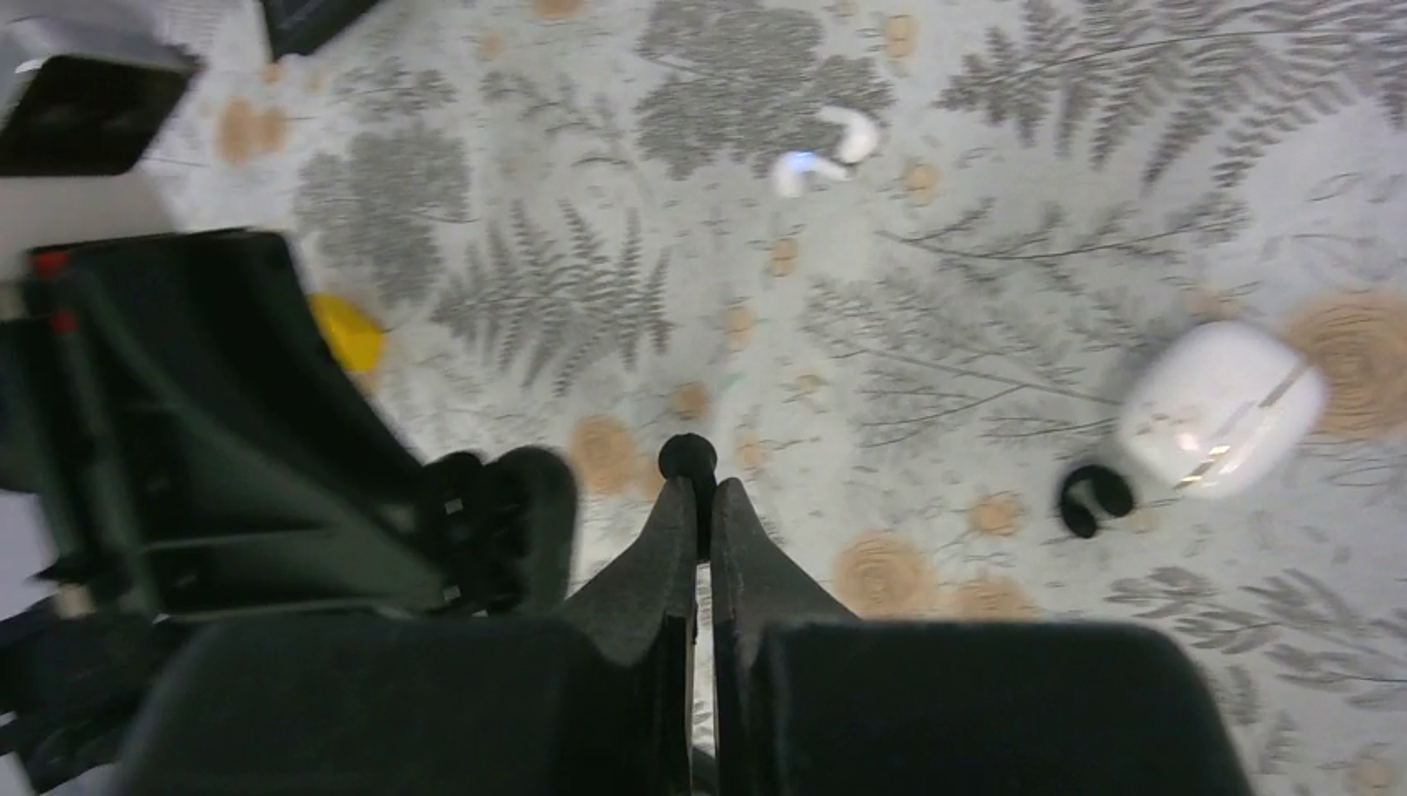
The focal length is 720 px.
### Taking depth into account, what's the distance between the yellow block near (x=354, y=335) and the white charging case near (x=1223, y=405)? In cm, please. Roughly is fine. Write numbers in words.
forty-one centimetres

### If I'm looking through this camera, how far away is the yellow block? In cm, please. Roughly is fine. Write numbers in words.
forty-one centimetres

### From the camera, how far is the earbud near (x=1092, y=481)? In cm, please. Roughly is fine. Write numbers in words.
twenty-five centimetres

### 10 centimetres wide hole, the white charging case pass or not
yes

